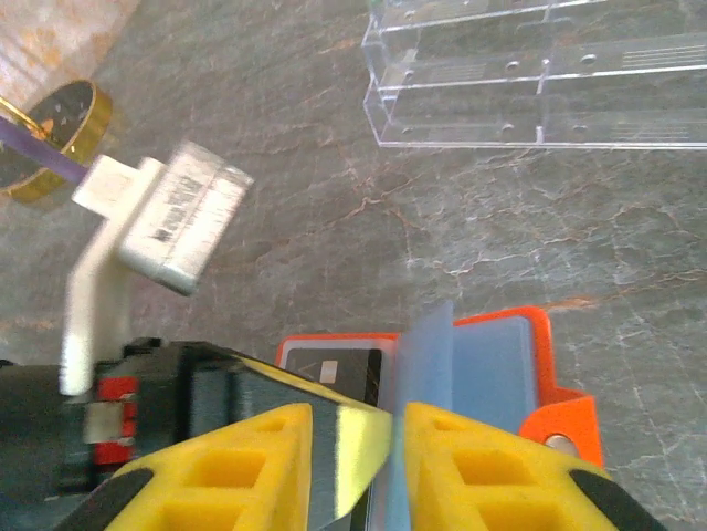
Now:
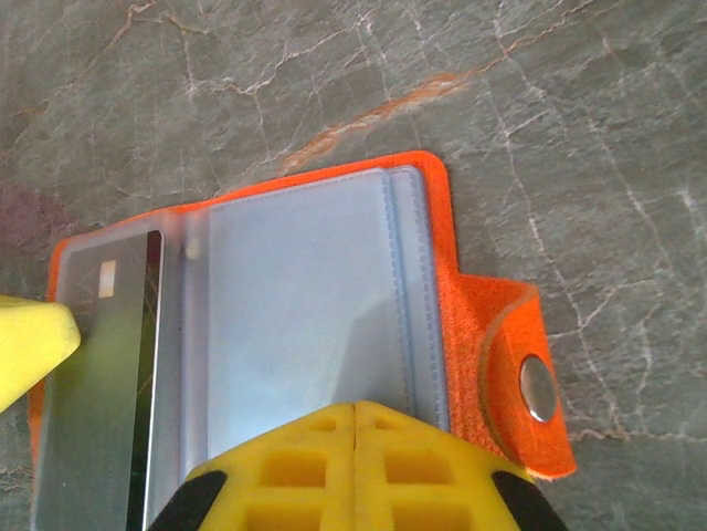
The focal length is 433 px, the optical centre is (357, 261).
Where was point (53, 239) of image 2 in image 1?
[285, 332]
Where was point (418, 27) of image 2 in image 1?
[568, 265]
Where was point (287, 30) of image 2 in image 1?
[482, 244]
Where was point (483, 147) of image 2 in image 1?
[606, 342]
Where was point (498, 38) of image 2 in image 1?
[617, 284]
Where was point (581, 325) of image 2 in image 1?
[664, 453]
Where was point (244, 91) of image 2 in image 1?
[449, 272]
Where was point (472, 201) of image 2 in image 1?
[598, 371]
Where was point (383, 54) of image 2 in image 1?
[546, 275]
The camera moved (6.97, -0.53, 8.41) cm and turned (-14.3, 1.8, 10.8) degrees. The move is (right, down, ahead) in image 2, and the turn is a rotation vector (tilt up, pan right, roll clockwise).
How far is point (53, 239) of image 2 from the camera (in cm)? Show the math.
In image 1: (285, 332)
Lens distortion: small
With the camera's turn undone = (285, 332) rotated by (14.3, -1.8, -10.8) degrees = (276, 237)
Parallax in x = 276 - 53 = 223 px
Pixels from centre = 276 - 357 = -81 px
Depth = (focal length * move right - pixels from centre * move ahead) / parallax = (433 * 6.97 - (-81) * 8.41) / 223 = (3018.01 - (-681.21)) / 223 = 3699.22 / 223 = 16.6 cm
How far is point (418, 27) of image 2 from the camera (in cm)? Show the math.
In image 1: (568, 265)
Lens distortion: small
With the camera's turn undone = (568, 265) rotated by (14.3, -1.8, -10.8) degrees = (546, 116)
Parallax in x = 546 - 418 = 128 px
Pixels from centre = 546 - 357 = 189 px
Depth = (focal length * move right - pixels from centre * move ahead) / parallax = (433 * 6.97 - 189 * 8.41) / 128 = (3018.01 - 1589.49) / 128 = 1428.52 / 128 = 11.2 cm
